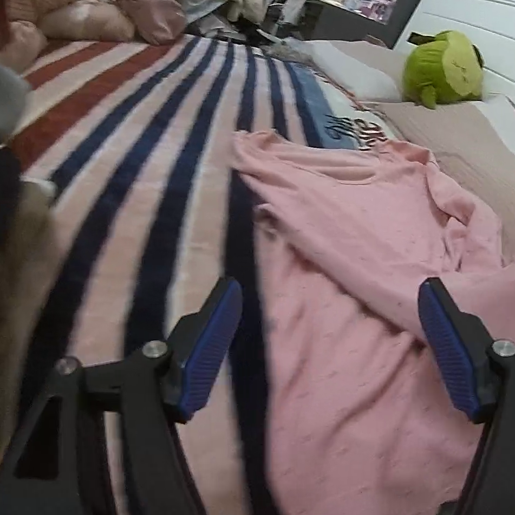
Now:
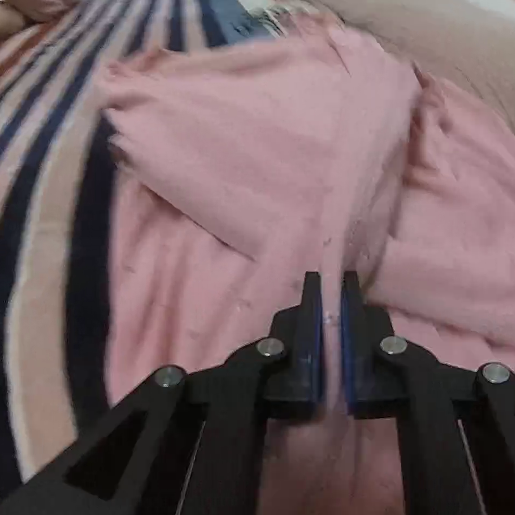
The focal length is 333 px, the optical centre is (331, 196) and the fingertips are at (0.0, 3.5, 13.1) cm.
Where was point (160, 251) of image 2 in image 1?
[299, 287]
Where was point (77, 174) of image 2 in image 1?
[223, 216]
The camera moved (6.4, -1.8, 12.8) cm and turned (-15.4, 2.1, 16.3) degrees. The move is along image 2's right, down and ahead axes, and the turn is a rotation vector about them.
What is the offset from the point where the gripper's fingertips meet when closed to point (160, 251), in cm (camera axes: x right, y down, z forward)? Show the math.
In image 1: (299, 287)
Lens distortion: too large to triangulate
Estimated depth ≈ 15.6 cm
Right of the camera ≈ -8.9 cm
Down from the camera ≈ 2.9 cm
From the fingertips = (right, down, depth) - fingertips = (-8.9, 2.9, 15.6) - (0.0, 3.5, 13.1) = (-8.9, -0.6, 2.5) cm
Is that point where the fingertips would close? no
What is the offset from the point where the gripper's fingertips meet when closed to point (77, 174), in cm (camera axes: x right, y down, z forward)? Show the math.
In image 1: (223, 216)
Lens distortion: too large to triangulate
Estimated depth ≈ 19.4 cm
Right of the camera ≈ -18.9 cm
Down from the camera ≈ -1.6 cm
From the fingertips = (right, down, depth) - fingertips = (-18.9, -1.6, 19.4) - (0.0, 3.5, 13.1) = (-18.9, -5.1, 6.3) cm
Is that point where the fingertips would close? no
